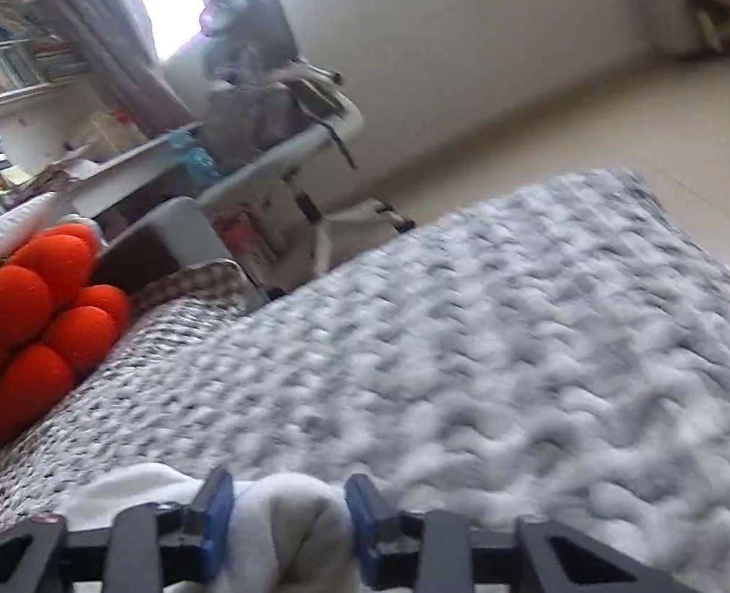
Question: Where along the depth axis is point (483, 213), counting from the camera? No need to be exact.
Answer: Roughly 39cm.

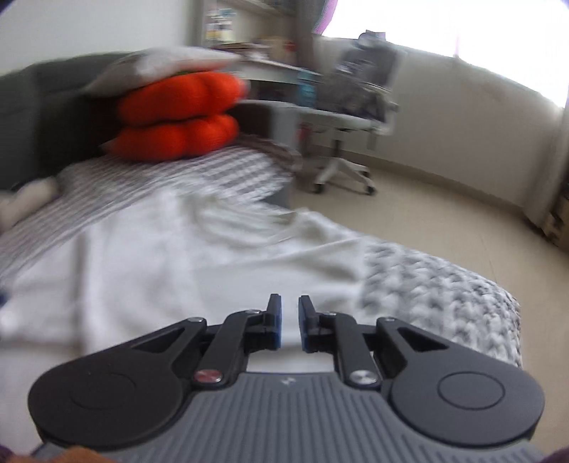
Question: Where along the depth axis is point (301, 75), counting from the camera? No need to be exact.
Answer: Roughly 157cm.

